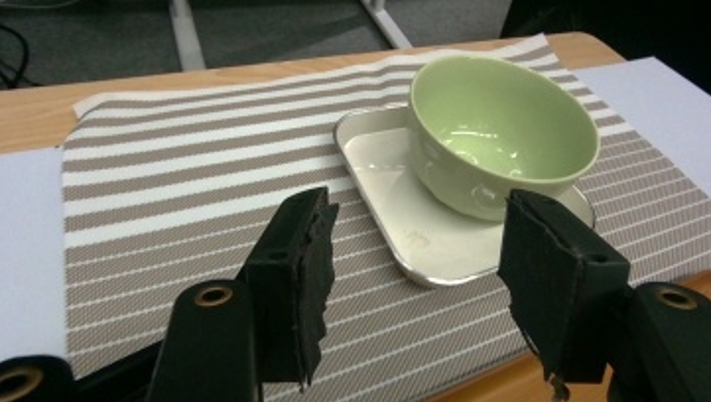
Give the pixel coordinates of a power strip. not in frame
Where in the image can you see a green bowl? column 501, row 136
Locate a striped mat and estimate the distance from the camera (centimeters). column 176, row 184, 27.8 centimetres
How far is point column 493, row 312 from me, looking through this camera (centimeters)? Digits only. 24.3
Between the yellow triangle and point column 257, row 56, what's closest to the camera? yellow triangle not found
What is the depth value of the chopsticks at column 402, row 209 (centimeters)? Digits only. no chopsticks in view
